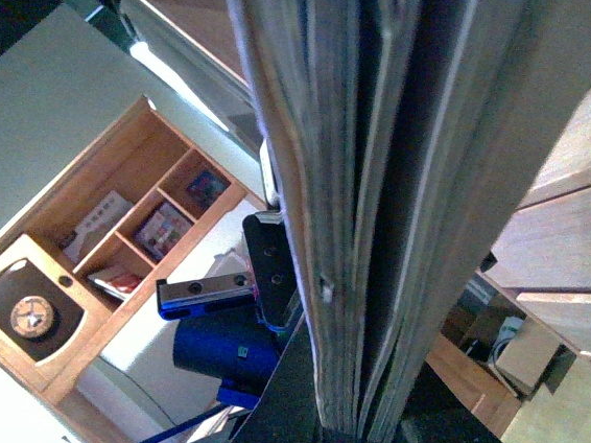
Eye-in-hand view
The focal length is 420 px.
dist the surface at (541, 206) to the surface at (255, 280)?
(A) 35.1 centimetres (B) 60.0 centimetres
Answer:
(A)
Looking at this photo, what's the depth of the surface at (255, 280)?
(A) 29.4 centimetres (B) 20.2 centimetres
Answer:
(B)
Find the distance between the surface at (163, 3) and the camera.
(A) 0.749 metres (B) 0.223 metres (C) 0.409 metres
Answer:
(A)
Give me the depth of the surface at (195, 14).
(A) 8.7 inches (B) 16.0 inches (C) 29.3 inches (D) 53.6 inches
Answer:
(C)
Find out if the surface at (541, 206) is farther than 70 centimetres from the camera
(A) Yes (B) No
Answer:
(B)
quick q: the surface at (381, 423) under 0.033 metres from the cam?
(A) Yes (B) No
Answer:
(B)
